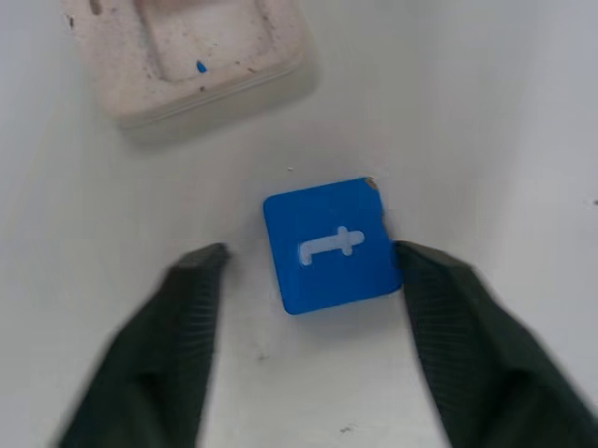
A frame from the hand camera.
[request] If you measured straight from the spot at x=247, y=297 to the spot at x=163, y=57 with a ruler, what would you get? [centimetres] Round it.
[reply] roughly 7cm
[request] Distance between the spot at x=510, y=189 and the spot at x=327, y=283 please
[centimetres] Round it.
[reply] roughly 7cm
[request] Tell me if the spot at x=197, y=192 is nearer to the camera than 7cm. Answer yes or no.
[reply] no
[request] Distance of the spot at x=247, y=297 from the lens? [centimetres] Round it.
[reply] roughly 10cm
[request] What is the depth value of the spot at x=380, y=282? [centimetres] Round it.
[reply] roughly 10cm
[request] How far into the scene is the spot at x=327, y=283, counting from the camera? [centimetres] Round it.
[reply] roughly 9cm
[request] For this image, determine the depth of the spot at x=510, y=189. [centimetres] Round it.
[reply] roughly 11cm
